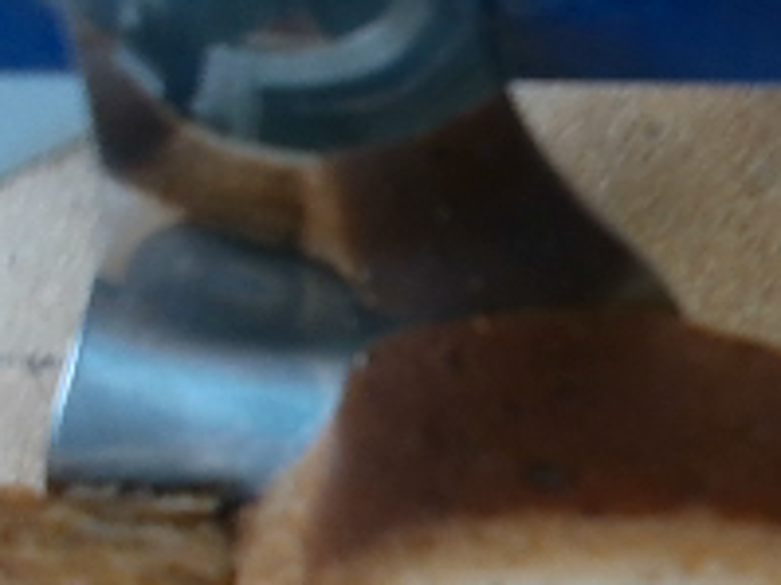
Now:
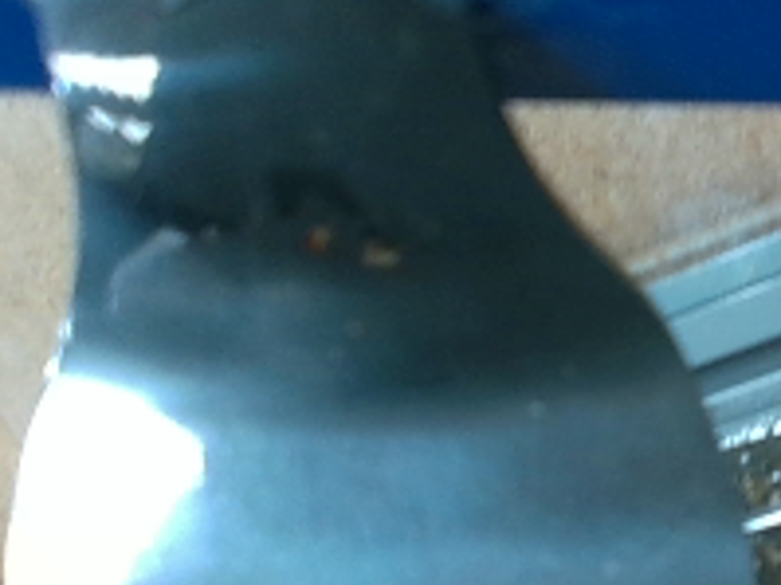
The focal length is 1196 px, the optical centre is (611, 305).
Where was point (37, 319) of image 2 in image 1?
out of view
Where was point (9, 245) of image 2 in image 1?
out of view
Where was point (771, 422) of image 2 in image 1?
out of view
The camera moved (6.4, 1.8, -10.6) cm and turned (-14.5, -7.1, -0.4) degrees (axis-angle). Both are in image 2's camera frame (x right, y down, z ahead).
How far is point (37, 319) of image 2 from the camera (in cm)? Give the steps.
Match in image 1: out of view, so can't triangulate
Depth by eye ≈ 40.6 cm
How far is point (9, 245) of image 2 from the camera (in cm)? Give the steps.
Match in image 1: out of view, so can't triangulate
Depth by eye ≈ 39.2 cm
